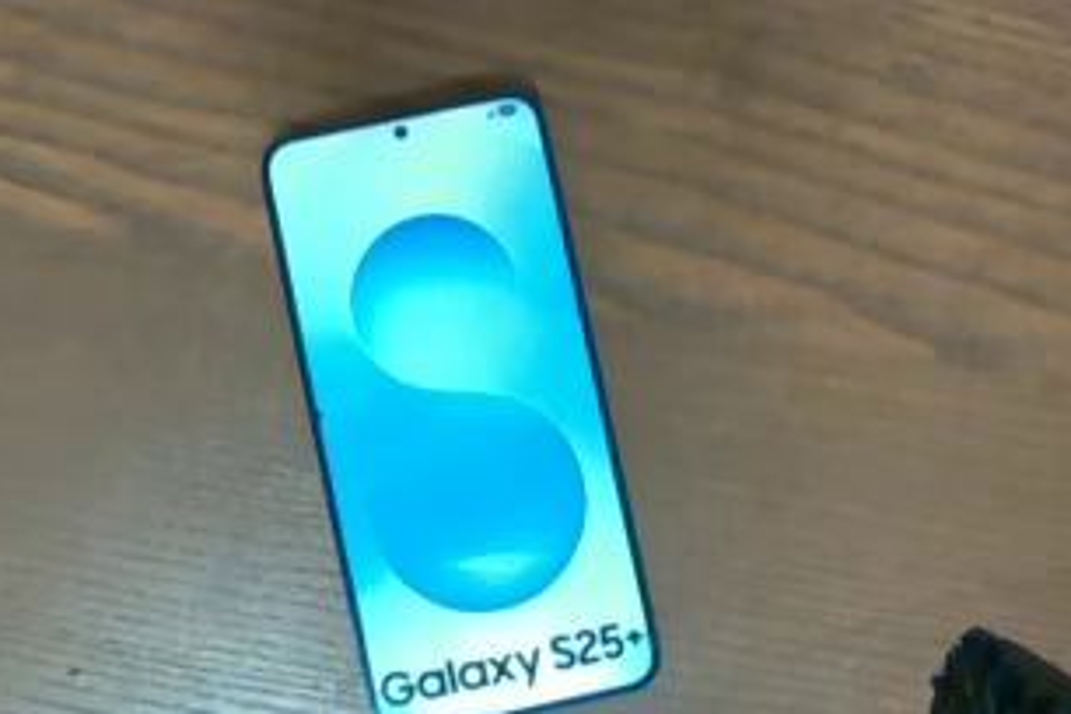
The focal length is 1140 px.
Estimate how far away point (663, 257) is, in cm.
30.7
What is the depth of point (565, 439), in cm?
29.2
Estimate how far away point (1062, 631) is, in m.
0.303
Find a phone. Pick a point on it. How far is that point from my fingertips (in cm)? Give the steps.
Where the fingertips would meet: at (427, 694), depth ≈ 9.5 cm
Phone: at (456, 411), depth ≈ 29.2 cm
Ahead = object depth − fingertip depth = 29.2 − 9.5 = 19.7 cm
Right of the fingertips ≈ 0.5 cm
Down from the fingertips ≈ -0.3 cm
Distance = √(ahead² + right² + down²) = √(19.7² + 0.5² + (-0.3)²) = 19.7 cm
